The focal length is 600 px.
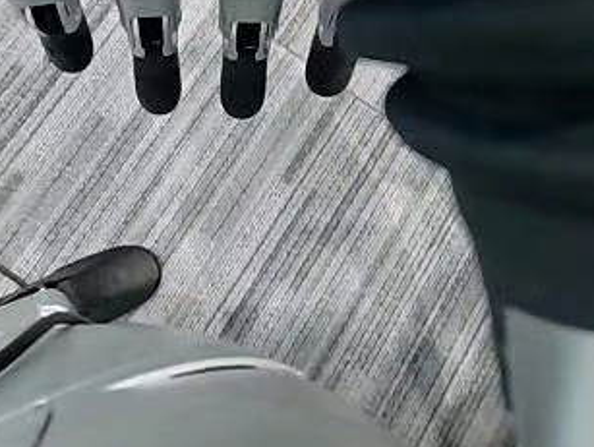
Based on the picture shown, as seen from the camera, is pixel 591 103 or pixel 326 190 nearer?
pixel 591 103

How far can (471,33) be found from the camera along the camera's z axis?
2.46 inches

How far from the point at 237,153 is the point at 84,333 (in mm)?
368

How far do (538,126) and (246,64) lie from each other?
12.9cm

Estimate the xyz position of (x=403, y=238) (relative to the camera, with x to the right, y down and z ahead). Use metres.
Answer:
(0.102, 0.014, 0.614)

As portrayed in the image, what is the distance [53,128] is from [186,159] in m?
0.127

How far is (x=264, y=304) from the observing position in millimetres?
570

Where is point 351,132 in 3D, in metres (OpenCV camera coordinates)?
(0.053, -0.092, 0.613)

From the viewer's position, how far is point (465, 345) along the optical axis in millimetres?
619

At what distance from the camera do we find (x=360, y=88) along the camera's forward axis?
62.0 centimetres

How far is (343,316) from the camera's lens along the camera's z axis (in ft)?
1.934

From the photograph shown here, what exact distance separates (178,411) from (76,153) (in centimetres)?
44.1

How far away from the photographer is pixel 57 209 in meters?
0.528

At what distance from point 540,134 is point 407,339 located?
55.9 centimetres

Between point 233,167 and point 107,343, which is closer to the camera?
point 107,343

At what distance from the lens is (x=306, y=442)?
13.7cm

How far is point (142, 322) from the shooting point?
0.541 m

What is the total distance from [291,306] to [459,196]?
1.660 feet

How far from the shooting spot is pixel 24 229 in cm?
51.9

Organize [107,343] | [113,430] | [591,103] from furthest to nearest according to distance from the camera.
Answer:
[107,343] > [113,430] > [591,103]

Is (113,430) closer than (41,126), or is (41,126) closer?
(113,430)

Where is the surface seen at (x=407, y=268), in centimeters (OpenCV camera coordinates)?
(10.5, 4.2, 61.2)

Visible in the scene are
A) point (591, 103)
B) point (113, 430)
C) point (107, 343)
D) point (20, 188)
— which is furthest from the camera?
point (20, 188)
